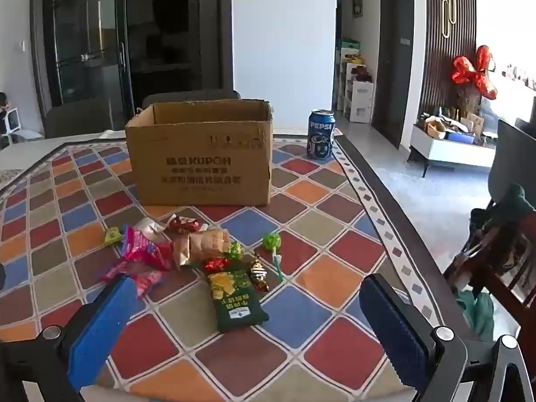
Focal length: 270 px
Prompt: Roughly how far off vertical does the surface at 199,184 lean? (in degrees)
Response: About 5 deg

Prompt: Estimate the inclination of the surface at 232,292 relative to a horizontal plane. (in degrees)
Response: About 4 deg

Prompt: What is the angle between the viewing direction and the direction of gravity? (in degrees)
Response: About 58 deg

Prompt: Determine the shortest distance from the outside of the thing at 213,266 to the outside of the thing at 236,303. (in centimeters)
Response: About 1.3 centimetres

